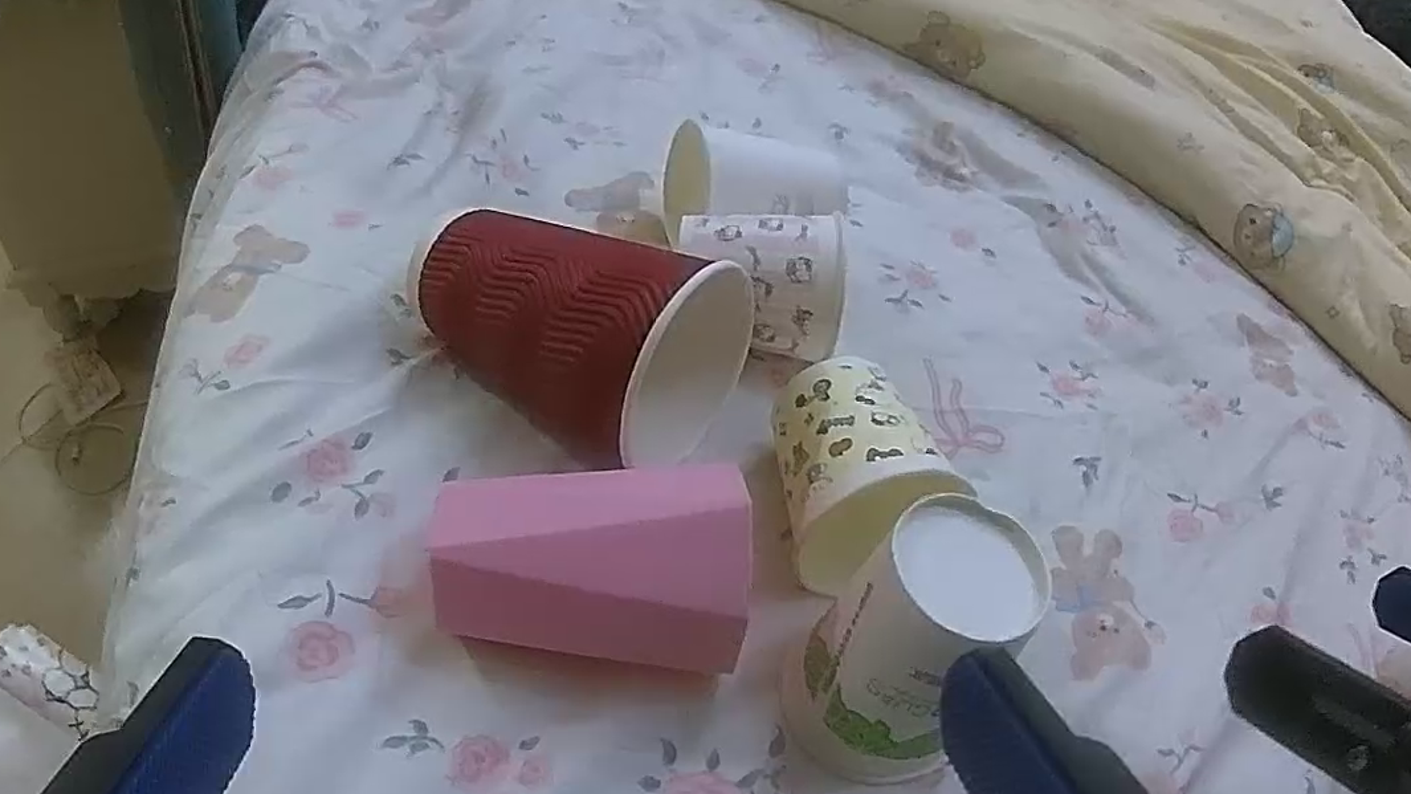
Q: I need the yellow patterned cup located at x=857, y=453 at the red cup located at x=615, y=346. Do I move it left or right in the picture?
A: left
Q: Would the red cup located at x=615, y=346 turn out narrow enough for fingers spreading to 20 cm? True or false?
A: true
